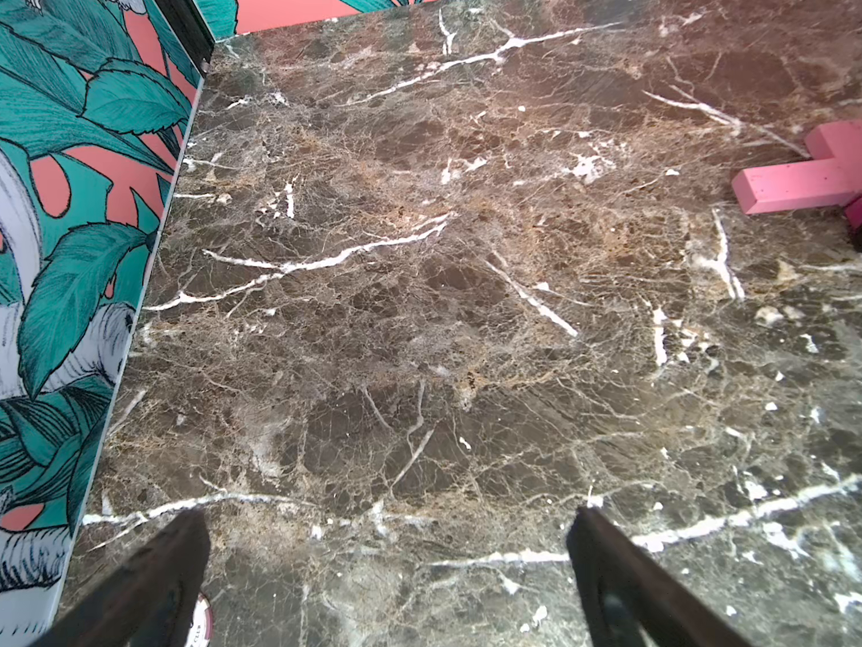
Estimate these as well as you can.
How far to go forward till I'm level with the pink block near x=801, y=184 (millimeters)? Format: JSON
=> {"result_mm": 219}
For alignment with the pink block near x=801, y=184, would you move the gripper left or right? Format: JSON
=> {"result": "right"}
